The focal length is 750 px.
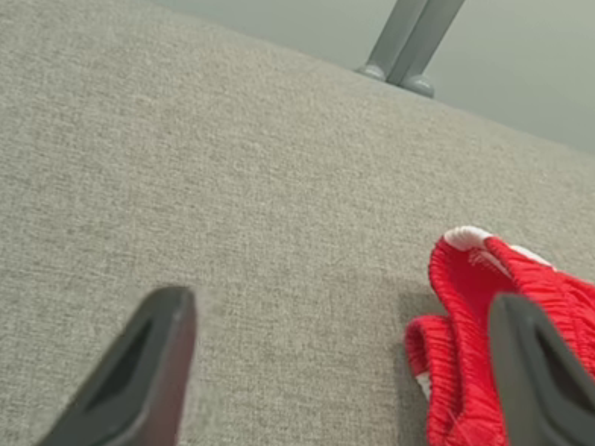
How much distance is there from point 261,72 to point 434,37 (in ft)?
1.348

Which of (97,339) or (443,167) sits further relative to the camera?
(443,167)

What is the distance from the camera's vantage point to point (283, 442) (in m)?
0.222

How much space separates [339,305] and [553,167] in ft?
0.735

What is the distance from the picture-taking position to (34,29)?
1.101 feet

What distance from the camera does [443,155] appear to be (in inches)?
15.57

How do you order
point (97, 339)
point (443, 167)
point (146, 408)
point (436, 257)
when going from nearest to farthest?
point (146, 408), point (97, 339), point (436, 257), point (443, 167)

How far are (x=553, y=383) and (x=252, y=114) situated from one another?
0.276m

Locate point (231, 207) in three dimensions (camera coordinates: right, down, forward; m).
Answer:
(-0.026, -0.006, 0.292)

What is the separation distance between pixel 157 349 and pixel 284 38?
2.243 ft

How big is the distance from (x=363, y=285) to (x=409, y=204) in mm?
70

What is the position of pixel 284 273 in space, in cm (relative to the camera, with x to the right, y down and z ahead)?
(-0.5, 1.9, 27.6)

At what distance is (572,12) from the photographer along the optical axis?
0.749m

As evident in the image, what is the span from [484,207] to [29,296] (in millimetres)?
228

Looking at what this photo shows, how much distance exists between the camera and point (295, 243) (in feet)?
0.952

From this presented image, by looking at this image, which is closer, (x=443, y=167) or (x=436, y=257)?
(x=436, y=257)

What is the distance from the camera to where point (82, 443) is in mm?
80

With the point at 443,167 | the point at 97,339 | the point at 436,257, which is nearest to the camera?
the point at 97,339

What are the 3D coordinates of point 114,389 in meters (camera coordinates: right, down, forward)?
(-0.022, 0.020, 0.089)

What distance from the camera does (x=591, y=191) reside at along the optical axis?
1.430 feet

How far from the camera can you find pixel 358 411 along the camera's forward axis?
0.241 meters

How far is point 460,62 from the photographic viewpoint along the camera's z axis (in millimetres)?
785
